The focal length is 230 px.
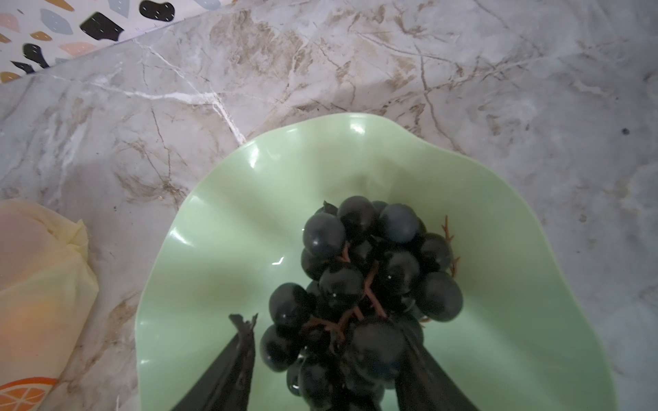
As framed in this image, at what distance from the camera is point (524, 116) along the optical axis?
161 millimetres

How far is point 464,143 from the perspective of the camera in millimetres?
168

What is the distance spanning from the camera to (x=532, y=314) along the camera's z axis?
0.311ft

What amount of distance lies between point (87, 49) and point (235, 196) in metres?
0.43

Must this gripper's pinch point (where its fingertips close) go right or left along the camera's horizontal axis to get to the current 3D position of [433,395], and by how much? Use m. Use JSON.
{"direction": "right", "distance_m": 0.029}

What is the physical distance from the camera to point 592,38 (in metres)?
0.16

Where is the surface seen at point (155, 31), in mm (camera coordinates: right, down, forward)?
(-219, -209, 298)

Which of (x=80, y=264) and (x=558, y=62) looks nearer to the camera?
(x=558, y=62)

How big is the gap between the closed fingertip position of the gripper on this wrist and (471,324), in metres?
0.08

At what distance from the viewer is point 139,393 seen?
13.5 centimetres

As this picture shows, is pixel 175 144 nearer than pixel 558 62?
No

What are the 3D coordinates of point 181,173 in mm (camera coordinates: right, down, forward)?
(-148, -30, 239)

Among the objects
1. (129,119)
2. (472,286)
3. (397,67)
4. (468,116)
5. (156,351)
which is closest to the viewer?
(472,286)

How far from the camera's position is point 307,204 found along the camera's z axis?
166 millimetres

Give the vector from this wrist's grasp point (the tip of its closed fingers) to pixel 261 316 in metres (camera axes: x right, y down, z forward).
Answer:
(-0.048, 0.029, 0.079)

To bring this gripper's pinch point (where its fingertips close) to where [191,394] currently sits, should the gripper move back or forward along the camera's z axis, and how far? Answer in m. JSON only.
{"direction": "back", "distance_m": 0.034}

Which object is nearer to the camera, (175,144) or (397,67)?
(397,67)

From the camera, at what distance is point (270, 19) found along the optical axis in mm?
244

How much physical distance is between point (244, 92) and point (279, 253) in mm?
160

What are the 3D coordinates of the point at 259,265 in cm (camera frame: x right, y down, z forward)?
(-4.9, 4.4, 17.7)

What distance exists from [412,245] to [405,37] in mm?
175

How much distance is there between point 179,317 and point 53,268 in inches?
6.80

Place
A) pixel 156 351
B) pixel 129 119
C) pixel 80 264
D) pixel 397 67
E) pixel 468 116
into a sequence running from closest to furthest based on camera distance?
pixel 156 351 < pixel 468 116 < pixel 397 67 < pixel 80 264 < pixel 129 119

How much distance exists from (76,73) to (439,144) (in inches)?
19.14

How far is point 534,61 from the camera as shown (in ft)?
0.54

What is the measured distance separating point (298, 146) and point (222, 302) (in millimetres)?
116

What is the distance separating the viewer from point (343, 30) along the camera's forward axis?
0.708 ft
